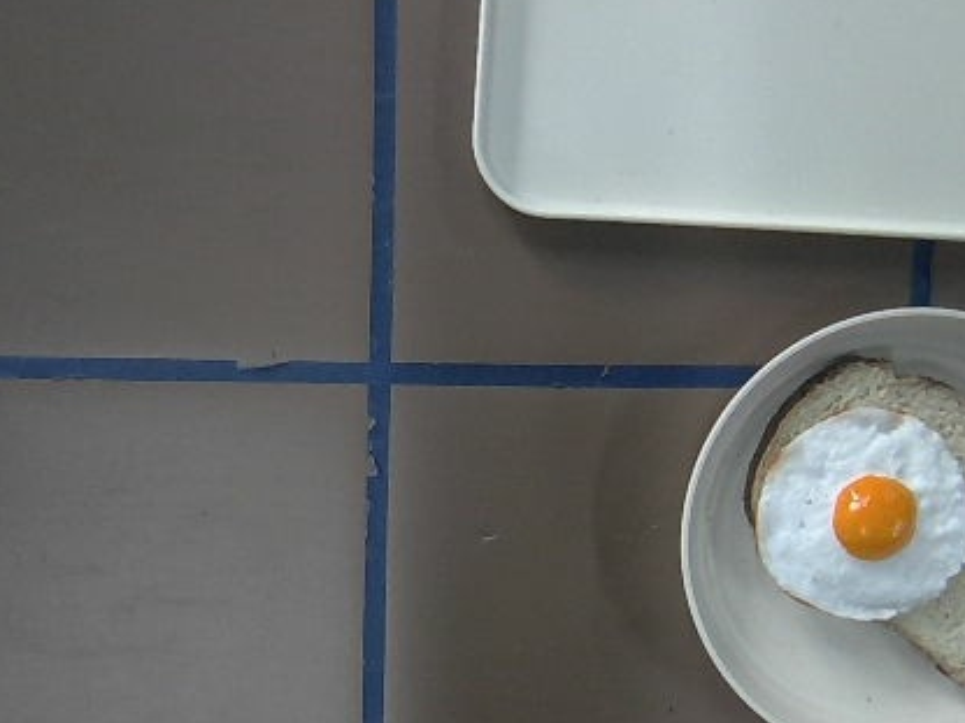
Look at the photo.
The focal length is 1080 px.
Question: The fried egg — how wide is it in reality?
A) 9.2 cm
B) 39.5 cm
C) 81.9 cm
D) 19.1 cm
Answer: A) 9.2 cm

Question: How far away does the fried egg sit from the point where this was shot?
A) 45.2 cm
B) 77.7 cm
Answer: A) 45.2 cm

